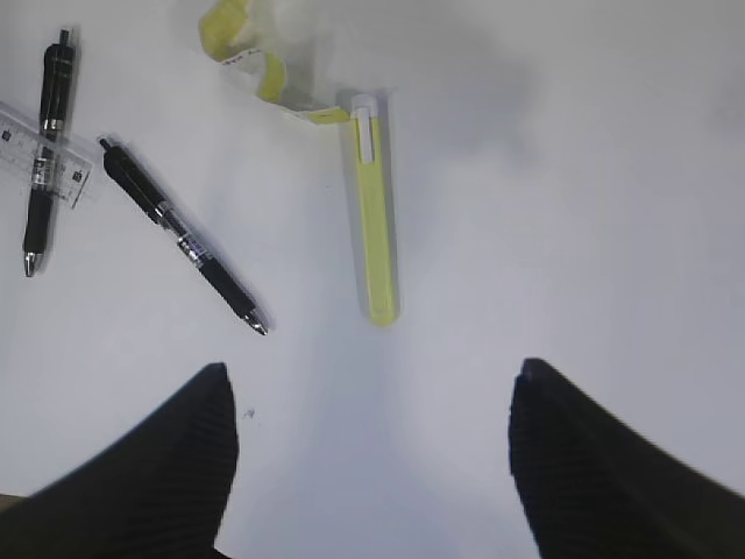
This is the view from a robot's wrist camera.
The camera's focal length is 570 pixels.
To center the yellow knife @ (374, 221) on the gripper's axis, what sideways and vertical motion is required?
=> right 0.3 inches, down 1.6 inches
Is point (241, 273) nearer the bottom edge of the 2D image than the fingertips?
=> no
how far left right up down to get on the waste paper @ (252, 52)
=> left 2.3 inches, up 1.8 inches
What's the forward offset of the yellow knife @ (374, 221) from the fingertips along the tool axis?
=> 7.7 inches
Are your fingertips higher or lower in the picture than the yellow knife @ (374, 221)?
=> lower
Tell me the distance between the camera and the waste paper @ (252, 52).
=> 12.3 inches
